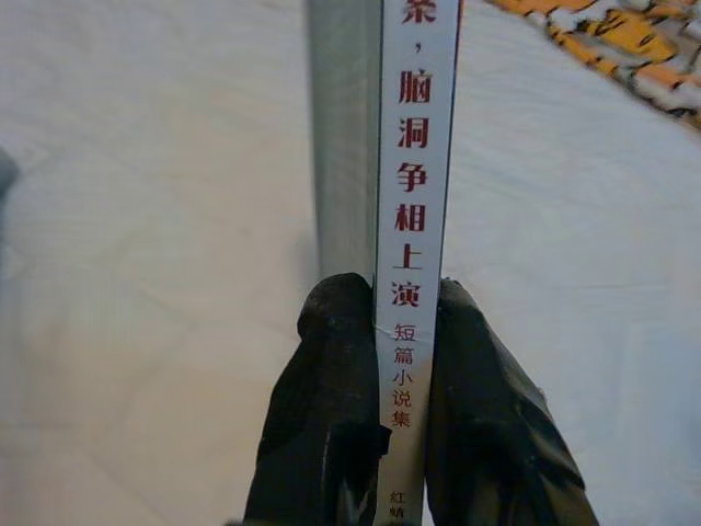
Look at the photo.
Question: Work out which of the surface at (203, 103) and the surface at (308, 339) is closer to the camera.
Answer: Should be the surface at (308, 339).

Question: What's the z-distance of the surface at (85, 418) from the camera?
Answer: 0.246 meters.

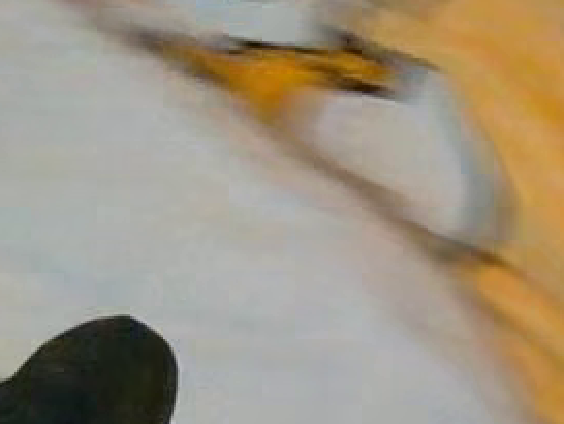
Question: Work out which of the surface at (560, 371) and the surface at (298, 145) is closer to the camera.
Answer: Should be the surface at (560, 371).

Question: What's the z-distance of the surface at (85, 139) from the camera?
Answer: 0.427 meters.

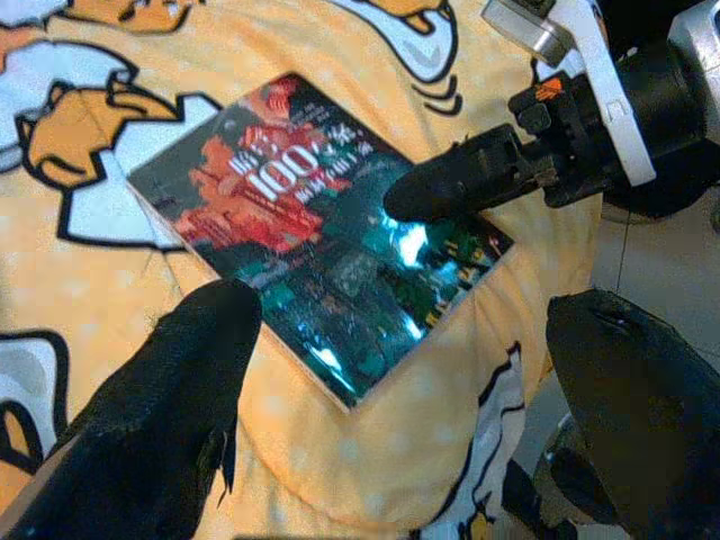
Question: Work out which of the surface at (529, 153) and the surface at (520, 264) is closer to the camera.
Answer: Should be the surface at (529, 153).

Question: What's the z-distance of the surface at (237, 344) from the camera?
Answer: 0.087 meters.

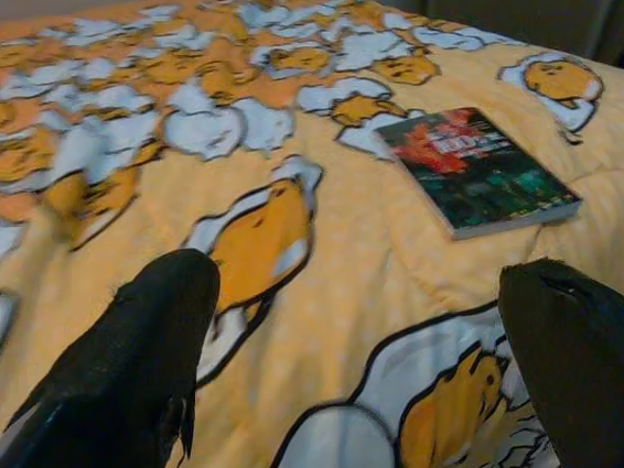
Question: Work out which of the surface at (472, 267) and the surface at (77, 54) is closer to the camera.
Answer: Should be the surface at (472, 267).

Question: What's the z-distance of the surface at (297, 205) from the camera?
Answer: 0.435 meters.

